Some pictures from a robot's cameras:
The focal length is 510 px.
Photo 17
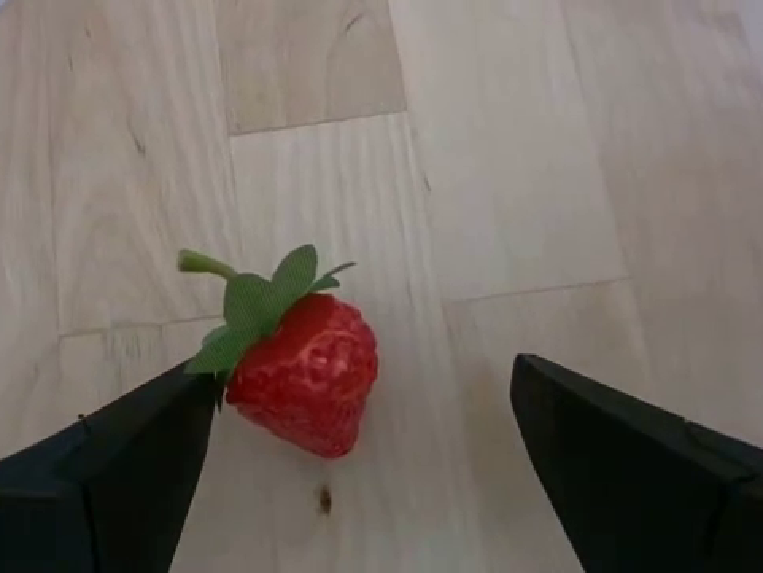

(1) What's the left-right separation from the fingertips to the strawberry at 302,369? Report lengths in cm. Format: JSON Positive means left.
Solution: {"left_cm": 1.2}
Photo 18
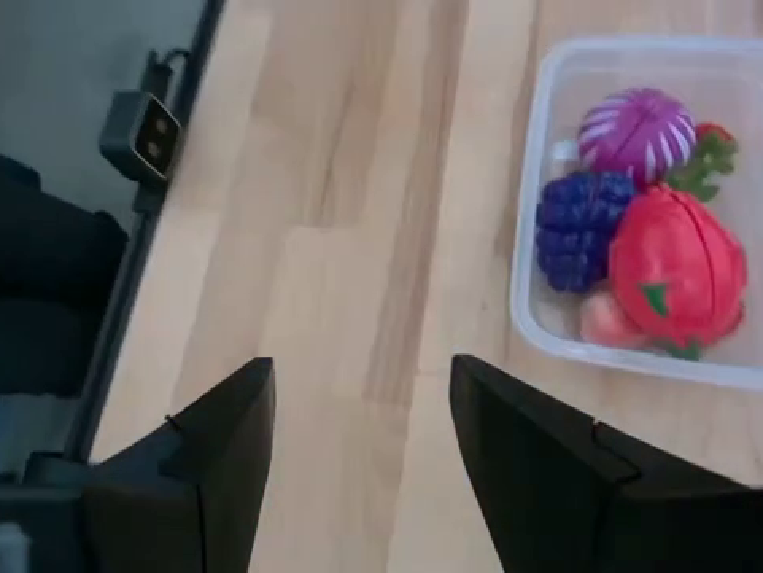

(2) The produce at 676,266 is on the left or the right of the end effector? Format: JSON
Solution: {"answer": "right"}
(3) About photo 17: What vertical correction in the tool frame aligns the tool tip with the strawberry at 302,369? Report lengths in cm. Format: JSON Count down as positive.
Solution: {"down_cm": -0.7}
